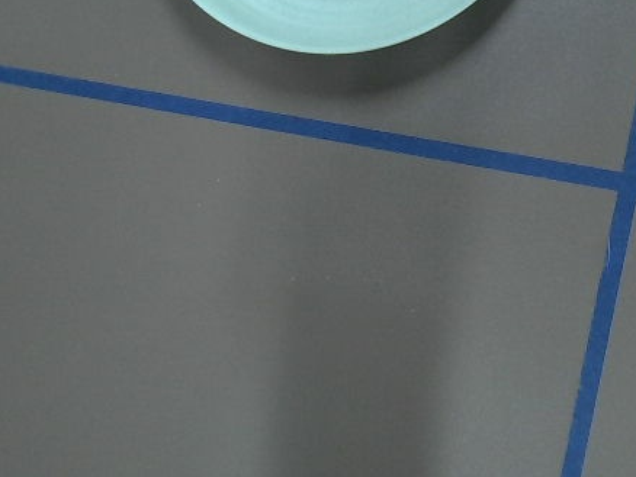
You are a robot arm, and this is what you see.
A string stretched from point (282, 281) to point (225, 453) would measure 104 mm.
The camera sees point (282, 281) at a depth of 382 mm.
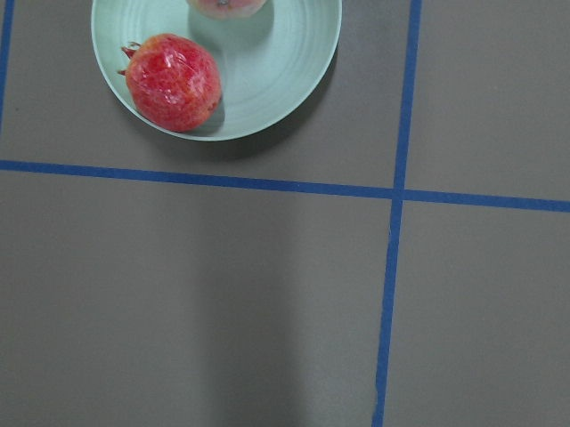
A string stretched from point (104, 60) to point (4, 411) would measure 368 mm.
The camera sees point (516, 340) at a depth of 377 mm.
